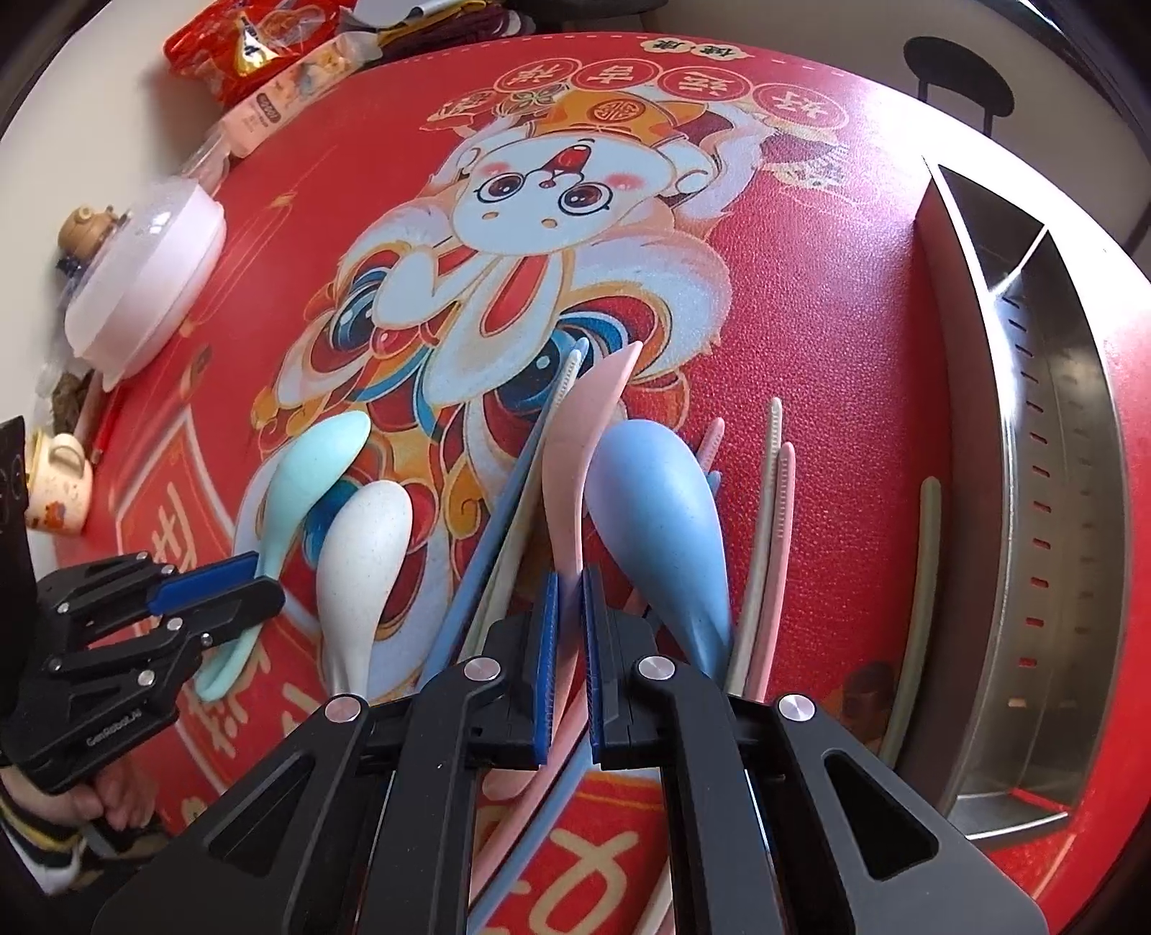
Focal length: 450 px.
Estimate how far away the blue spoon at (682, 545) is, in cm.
12.9
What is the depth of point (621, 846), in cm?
10.8
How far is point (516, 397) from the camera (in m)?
0.164
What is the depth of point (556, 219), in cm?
19.1
